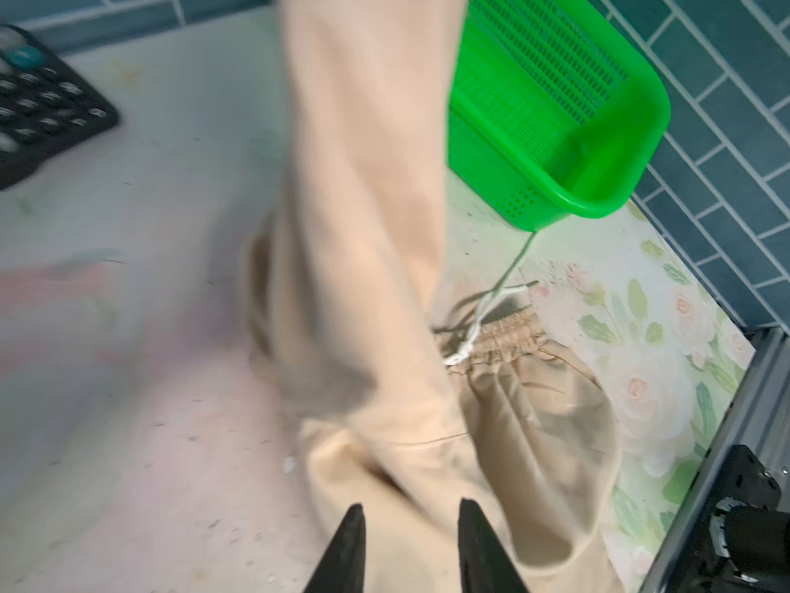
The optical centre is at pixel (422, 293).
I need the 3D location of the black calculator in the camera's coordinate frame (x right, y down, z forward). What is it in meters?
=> (-0.303, -0.159, 0.260)
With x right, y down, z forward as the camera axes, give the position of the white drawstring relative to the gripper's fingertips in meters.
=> (0.087, -0.072, 0.268)
